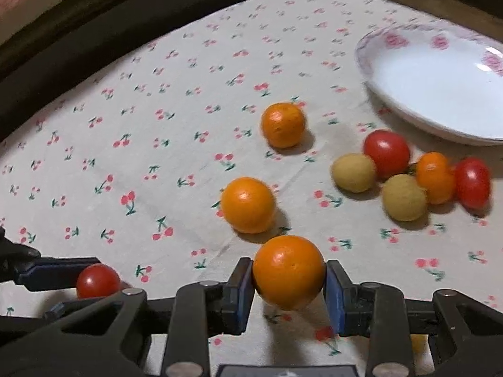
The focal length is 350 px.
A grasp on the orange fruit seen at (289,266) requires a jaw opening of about three centimetres.
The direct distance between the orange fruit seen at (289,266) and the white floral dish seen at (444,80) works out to twenty-eight centimetres.
